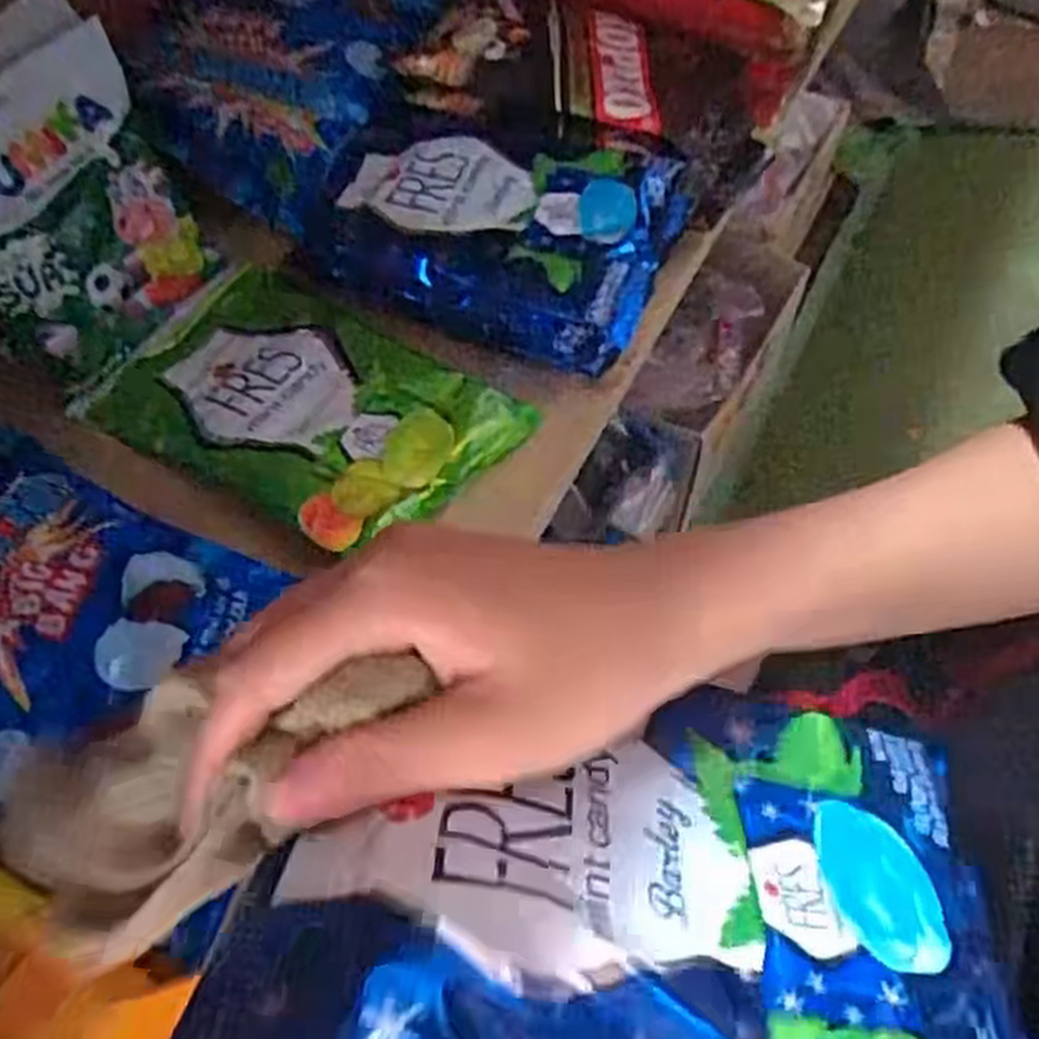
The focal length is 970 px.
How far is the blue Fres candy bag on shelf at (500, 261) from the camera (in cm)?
56.1
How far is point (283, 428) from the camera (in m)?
0.51
